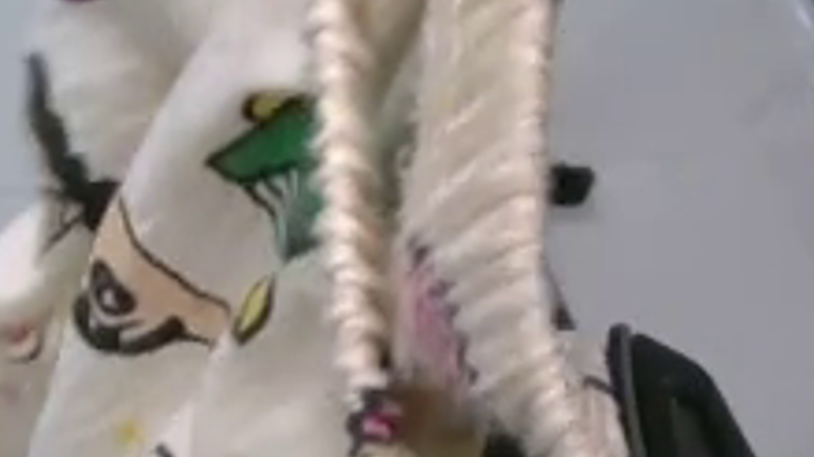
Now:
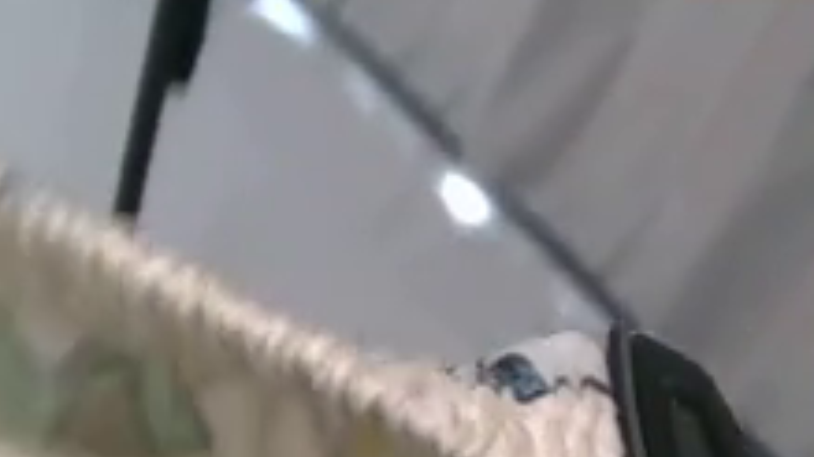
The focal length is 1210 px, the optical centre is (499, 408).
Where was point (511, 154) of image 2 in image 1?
out of view
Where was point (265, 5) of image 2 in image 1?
out of view
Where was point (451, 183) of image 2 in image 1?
out of view
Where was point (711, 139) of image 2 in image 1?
out of view
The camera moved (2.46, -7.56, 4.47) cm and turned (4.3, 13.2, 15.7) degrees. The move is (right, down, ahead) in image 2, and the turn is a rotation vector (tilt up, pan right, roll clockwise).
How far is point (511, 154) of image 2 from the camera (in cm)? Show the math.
In image 1: out of view, so can't triangulate
Depth ~ 182.6 cm
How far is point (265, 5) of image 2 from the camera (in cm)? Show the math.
In image 1: out of view, so can't triangulate
Depth ~ 198.4 cm
